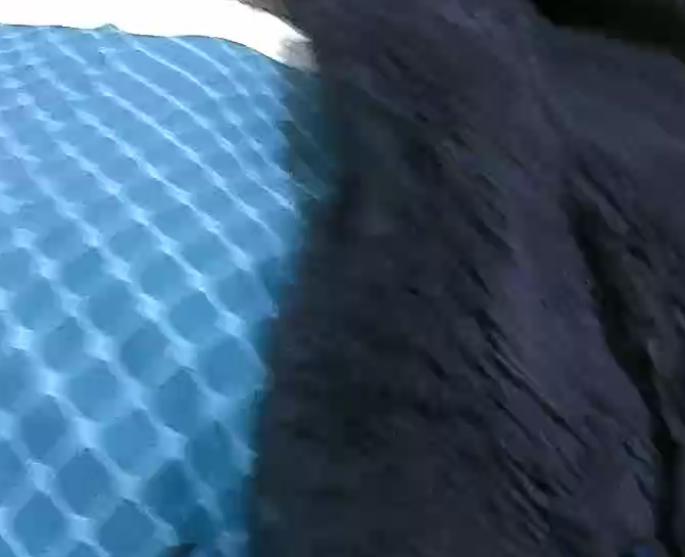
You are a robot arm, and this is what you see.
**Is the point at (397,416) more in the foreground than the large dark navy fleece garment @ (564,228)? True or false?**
true

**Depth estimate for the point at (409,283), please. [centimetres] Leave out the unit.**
12.6

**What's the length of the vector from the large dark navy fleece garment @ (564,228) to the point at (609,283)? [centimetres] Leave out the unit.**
1.8

